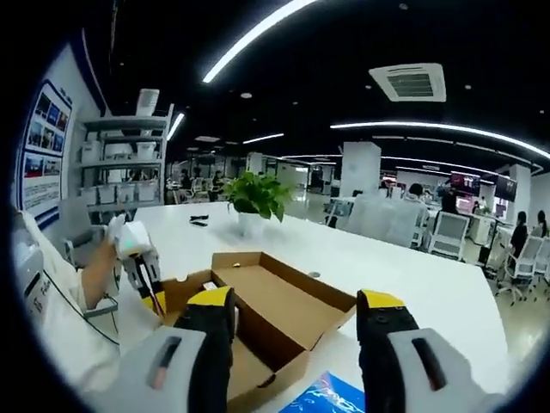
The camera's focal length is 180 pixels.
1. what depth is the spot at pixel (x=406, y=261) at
From the lens, the spot at pixel (x=406, y=261) is about 68.7 cm away.
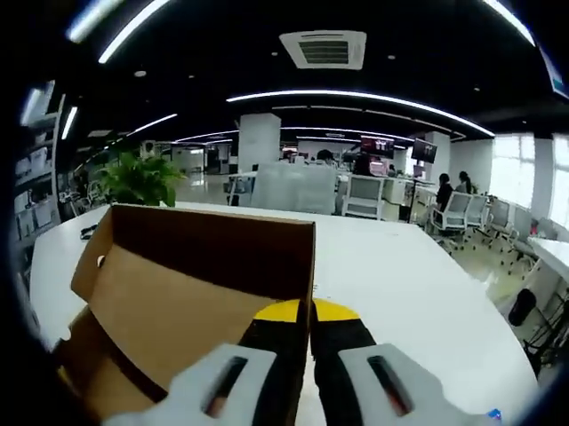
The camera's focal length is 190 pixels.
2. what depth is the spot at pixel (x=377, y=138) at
From the lens, the spot at pixel (x=377, y=138) is about 296.7 cm away.
